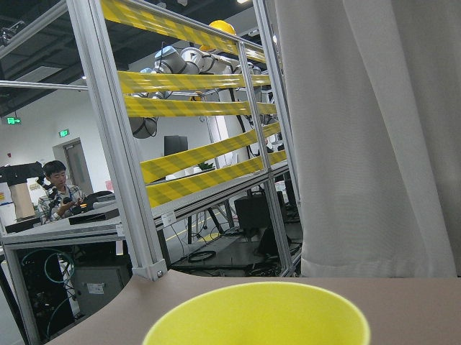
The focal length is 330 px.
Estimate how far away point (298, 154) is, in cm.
93.3
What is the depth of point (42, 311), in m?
2.044
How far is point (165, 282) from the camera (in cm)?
43.4
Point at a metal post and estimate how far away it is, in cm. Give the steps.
Position in the image: (88, 24)
Edge pixels: (102, 142), (131, 134)
Apparent span = √((131 - 102)² + (142 - 134)²) = 30 px
Real span ≈ 3.9 cm
Distance = focal length × real span / apparent span = 330 × 3.9 / 30 = 42.9 cm
